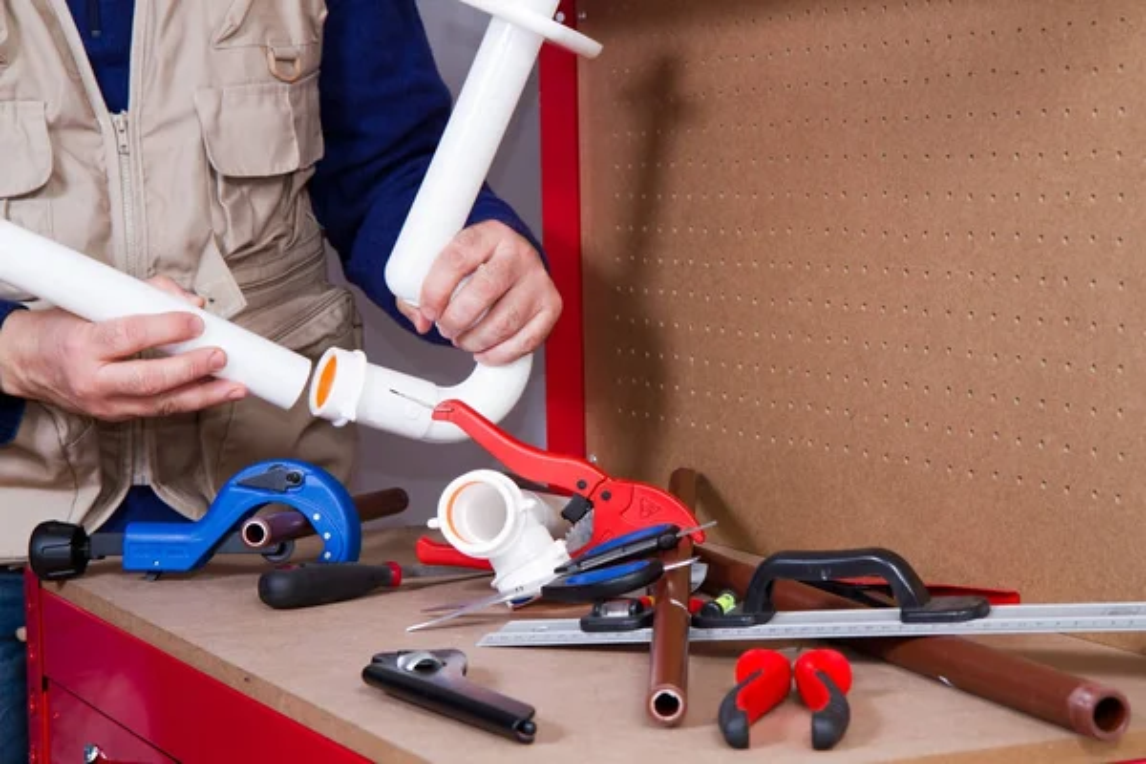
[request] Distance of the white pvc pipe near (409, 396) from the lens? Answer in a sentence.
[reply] The white pvc pipe near (409, 396) is at a depth of 1.73 metres.
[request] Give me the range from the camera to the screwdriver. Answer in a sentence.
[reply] Along the camera's viewing axis, the screwdriver is 1.63 metres out.
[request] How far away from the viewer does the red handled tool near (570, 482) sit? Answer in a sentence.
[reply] The picture puts the red handled tool near (570, 482) at a depth of 1.62 metres.
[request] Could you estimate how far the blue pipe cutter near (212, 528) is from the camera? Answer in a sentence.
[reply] The blue pipe cutter near (212, 528) is at a depth of 1.70 metres.
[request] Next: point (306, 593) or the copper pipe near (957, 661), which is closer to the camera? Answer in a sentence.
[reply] Looking at point (306, 593) and the copper pipe near (957, 661), what sits nearer the lens is the copper pipe near (957, 661).
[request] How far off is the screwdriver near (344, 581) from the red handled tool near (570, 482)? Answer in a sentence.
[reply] The direct distance between the red handled tool near (570, 482) and the screwdriver near (344, 581) works out to 0.17 metres.
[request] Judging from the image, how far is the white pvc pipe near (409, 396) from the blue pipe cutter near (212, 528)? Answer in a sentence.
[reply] From the white pvc pipe near (409, 396) to the blue pipe cutter near (212, 528) it is 0.17 metres.
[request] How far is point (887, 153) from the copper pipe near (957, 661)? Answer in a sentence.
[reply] Measured point to point, point (887, 153) and the copper pipe near (957, 661) are 0.46 metres apart.
